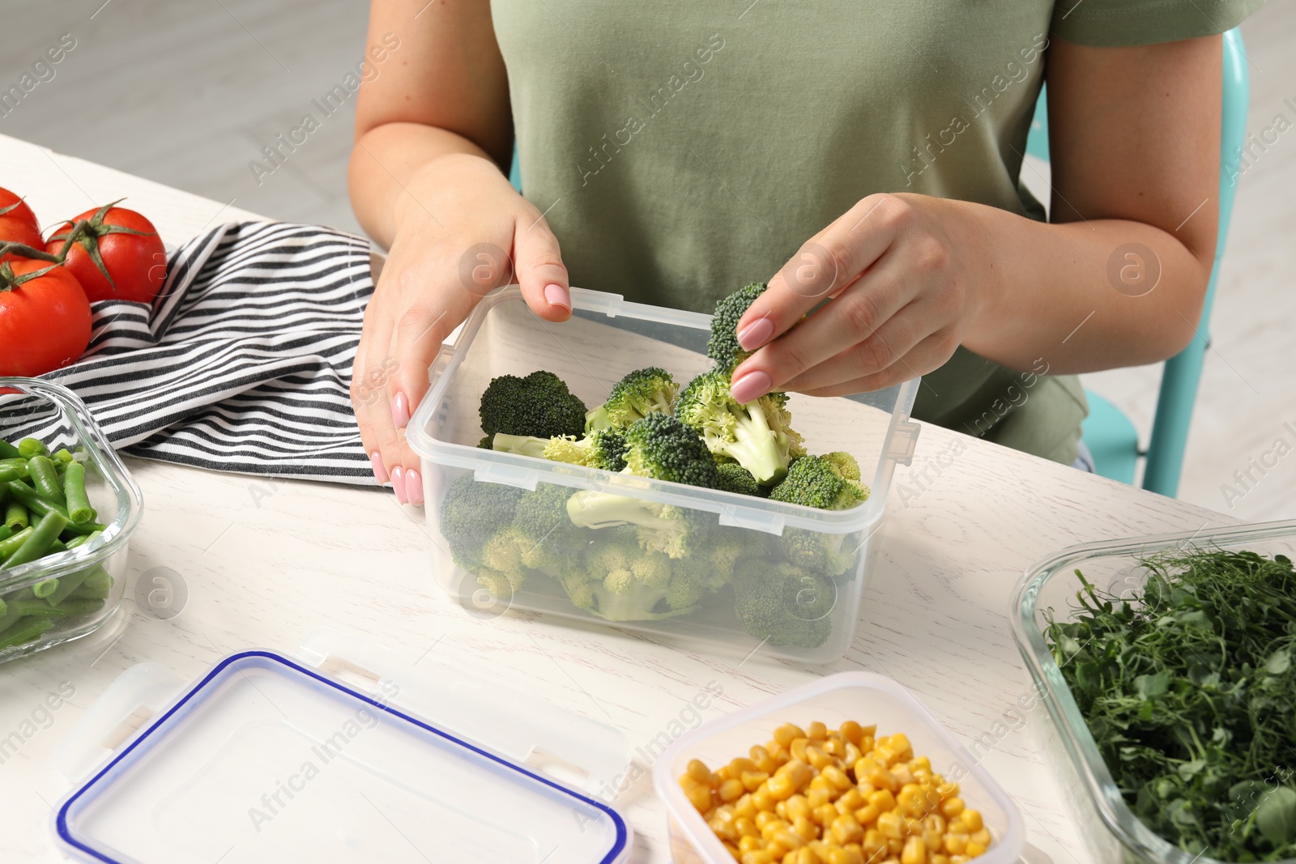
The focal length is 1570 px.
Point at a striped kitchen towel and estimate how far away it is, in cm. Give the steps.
Pixel: (235, 356)
Opposite edges: (23, 432), (373, 291)
Apparent size = sqrt((373 - 23)^2 + (432 - 291)^2) = 377 px
Actual size ≈ 20.0 cm
Depth = focal length * actual size / apparent size = 1570 * 20.0 / 377 = 83.3 cm
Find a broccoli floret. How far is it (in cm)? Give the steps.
Pixel: (656, 462)
Opposite edges: (628, 524), (692, 430)
Apparent size = sqrt((692 - 628)^2 + (524 - 430)^2) = 114 px
Actual size ≈ 4.8 cm
Depth = focal length * actual size / apparent size = 1570 * 4.8 / 114 = 66.1 cm
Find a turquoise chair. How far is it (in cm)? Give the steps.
Pixel: (1189, 360)
Opposite edges: (1127, 479), (1225, 34)
Apparent size = sqrt((1225 - 1127)^2 + (479 - 34)^2) = 456 px
Actual size ≈ 28.6 cm
Depth = focal length * actual size / apparent size = 1570 * 28.6 / 456 = 98.5 cm
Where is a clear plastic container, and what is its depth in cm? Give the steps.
Pixel: (716, 512)
Opposite edges: (432, 380), (871, 555)
Apparent size = sqrt((871 - 432)^2 + (555 - 380)^2) = 473 px
Actual size ≈ 21.2 cm
Depth = focal length * actual size / apparent size = 1570 * 21.2 / 473 = 70.4 cm
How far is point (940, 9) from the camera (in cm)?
80.5
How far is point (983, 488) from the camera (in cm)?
77.8
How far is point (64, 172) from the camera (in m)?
0.978
